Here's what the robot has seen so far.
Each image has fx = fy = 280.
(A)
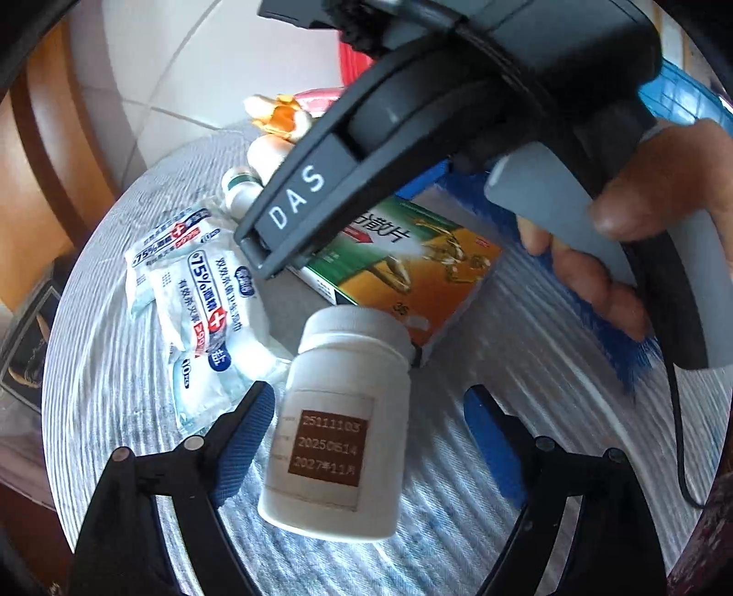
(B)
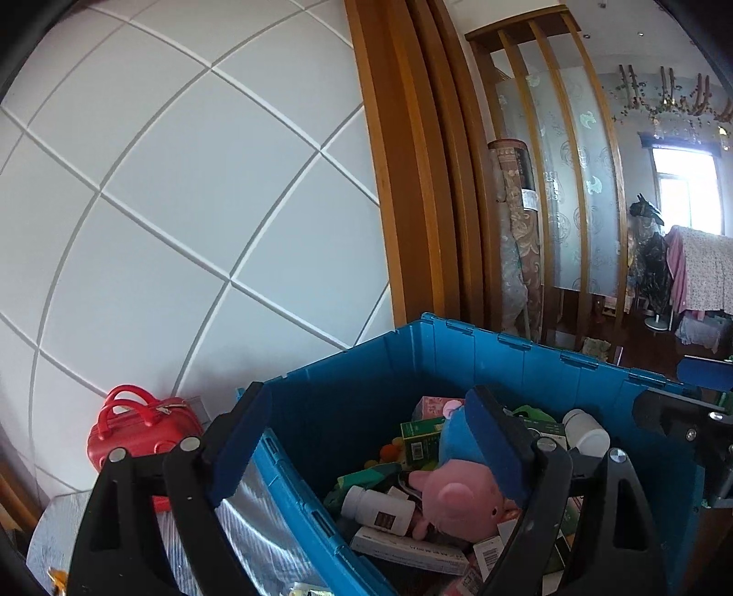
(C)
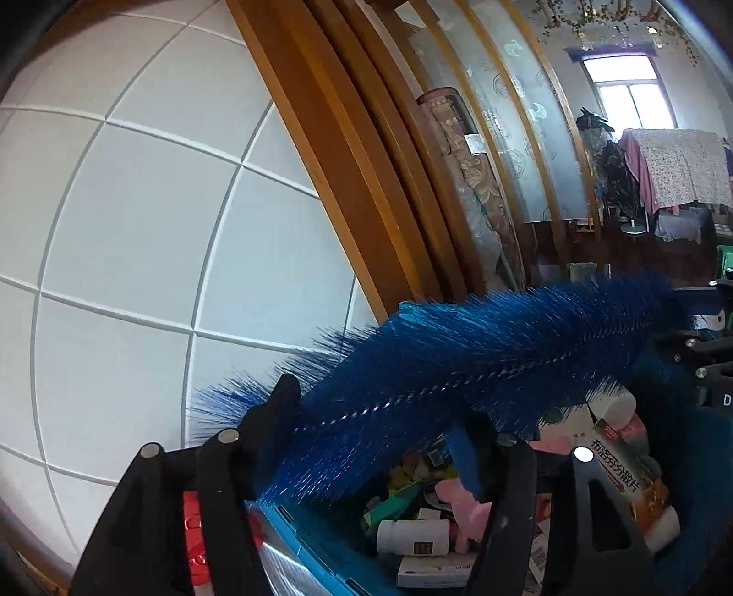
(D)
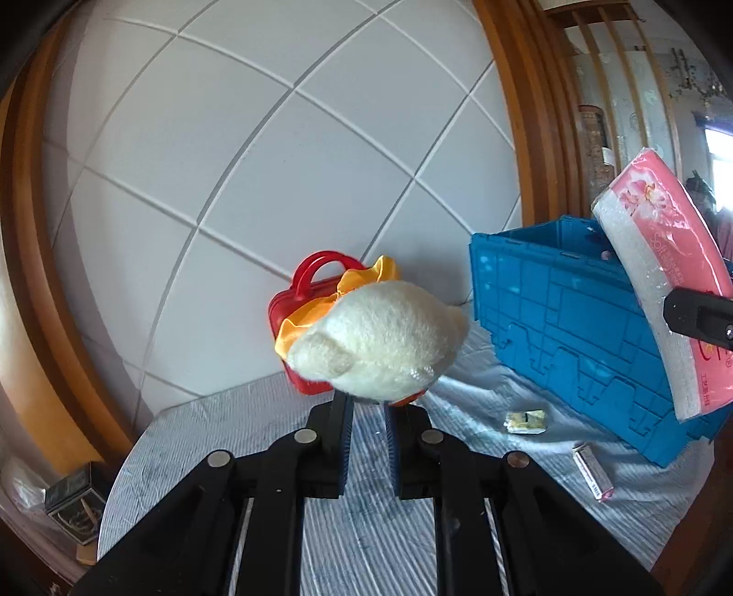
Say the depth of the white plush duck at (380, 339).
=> Roughly 8.0 centimeters
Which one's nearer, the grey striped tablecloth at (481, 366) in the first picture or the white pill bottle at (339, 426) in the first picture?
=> The white pill bottle
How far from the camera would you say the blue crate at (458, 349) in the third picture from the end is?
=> Roughly 50.7 centimeters
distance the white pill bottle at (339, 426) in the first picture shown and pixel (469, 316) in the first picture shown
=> Roughly 11.9 centimeters
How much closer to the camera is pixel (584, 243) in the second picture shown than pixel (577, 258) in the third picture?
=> 18.5 centimeters
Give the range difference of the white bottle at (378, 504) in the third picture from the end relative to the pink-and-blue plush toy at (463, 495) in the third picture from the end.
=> Roughly 3.6 centimeters
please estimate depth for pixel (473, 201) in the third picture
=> Roughly 99.9 centimeters
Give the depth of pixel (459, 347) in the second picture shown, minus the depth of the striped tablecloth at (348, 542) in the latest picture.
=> 20.4 centimeters
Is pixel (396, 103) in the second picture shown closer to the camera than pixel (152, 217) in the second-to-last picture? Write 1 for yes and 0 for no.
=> 0
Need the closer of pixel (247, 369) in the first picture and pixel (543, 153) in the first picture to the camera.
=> Pixel (543, 153) in the first picture
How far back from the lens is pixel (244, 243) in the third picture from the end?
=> Roughly 61.9 centimeters
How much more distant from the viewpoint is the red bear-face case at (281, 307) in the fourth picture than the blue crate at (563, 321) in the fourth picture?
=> Roughly 18.0 centimeters
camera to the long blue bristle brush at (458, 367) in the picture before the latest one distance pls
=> Roughly 10.1 centimeters
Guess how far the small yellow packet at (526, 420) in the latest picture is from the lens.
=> Roughly 42.0 centimeters
